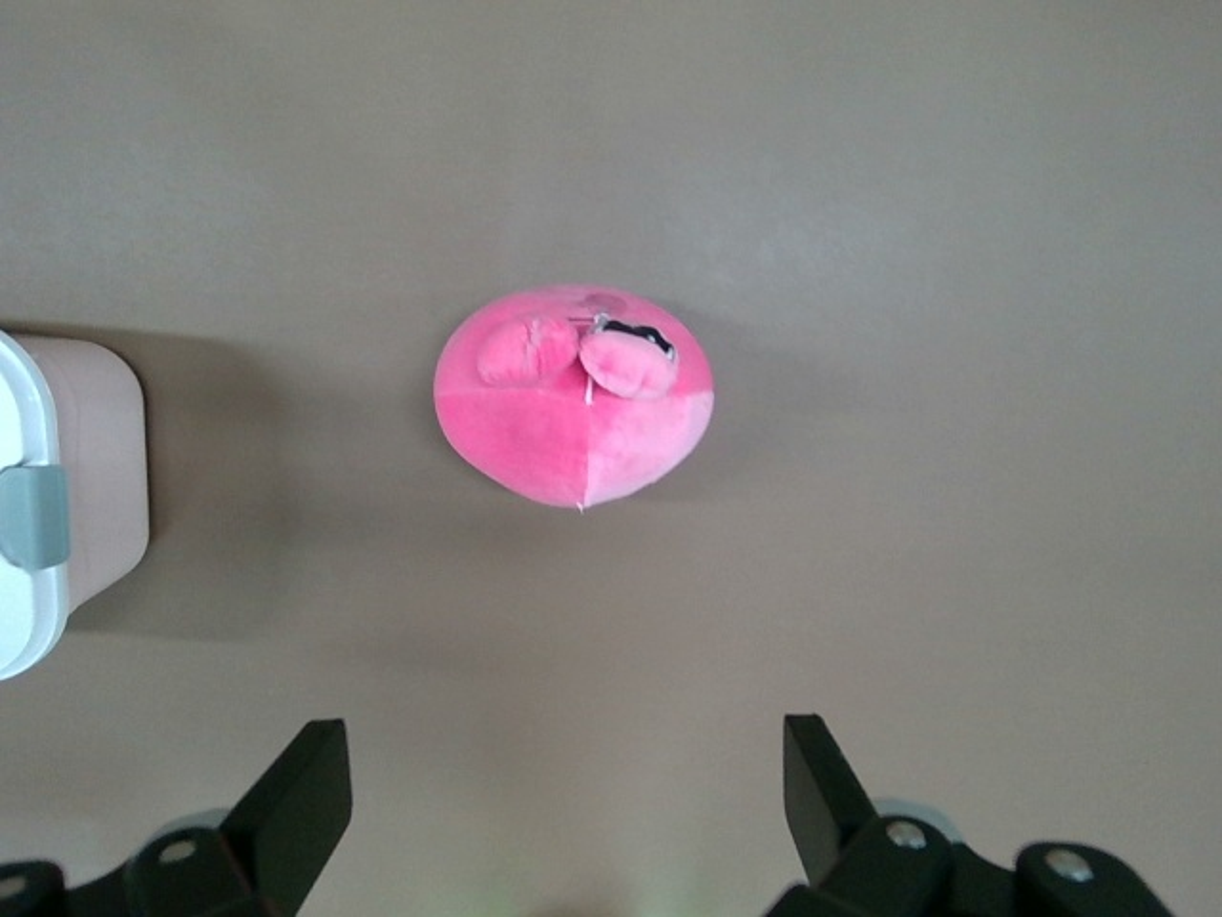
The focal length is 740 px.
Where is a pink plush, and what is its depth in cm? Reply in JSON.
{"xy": [569, 390], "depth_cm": 42.6}
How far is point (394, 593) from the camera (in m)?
0.619
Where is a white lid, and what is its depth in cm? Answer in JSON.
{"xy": [31, 593], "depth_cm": 46.2}
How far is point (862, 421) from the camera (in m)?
0.582
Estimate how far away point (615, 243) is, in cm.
55.9
